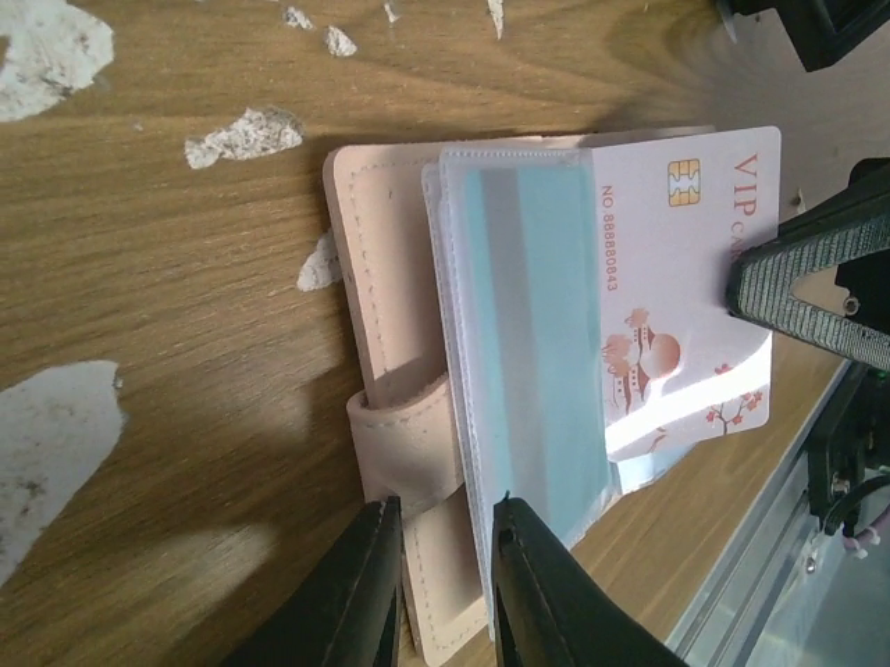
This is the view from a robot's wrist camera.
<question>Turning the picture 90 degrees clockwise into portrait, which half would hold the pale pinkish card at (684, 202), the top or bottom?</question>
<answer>Bottom.</answer>
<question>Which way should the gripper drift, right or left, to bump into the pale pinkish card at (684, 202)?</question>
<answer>Right.</answer>
